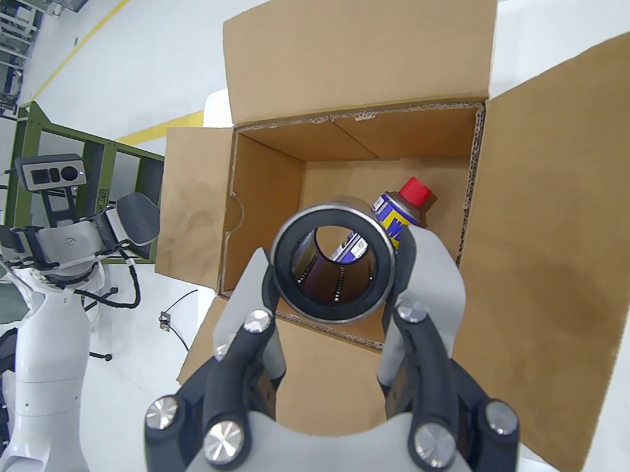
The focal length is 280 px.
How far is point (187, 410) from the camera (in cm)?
7.1
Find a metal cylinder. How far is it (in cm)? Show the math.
Location: (328, 291)
Edge pixels: (317, 205), (351, 321)
Size in the image = sqrt((351 - 317)^2 + (321 - 205)^2) = 121 px
Physical size: about 4.8 cm
Depth = focal length * physical size / size in the image = 280 * 4.8 / 121 = 11.1 cm
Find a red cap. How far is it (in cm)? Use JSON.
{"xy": [412, 191], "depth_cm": 35.3}
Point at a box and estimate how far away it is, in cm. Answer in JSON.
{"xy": [359, 79], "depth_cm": 26.3}
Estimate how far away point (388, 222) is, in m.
0.353
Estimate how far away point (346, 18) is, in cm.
25.1
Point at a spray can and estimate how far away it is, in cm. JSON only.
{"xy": [397, 208], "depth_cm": 34.7}
